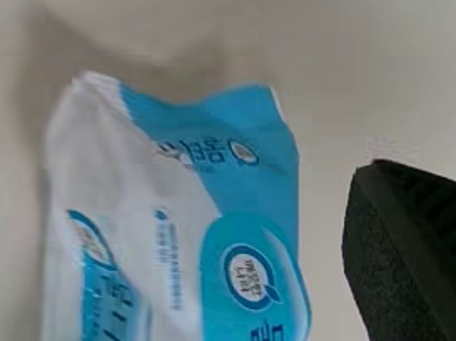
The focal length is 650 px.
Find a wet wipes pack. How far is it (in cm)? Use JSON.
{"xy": [179, 316], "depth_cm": 16.6}
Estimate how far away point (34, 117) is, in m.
0.203
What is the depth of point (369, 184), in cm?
10.8
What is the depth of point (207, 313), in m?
0.166
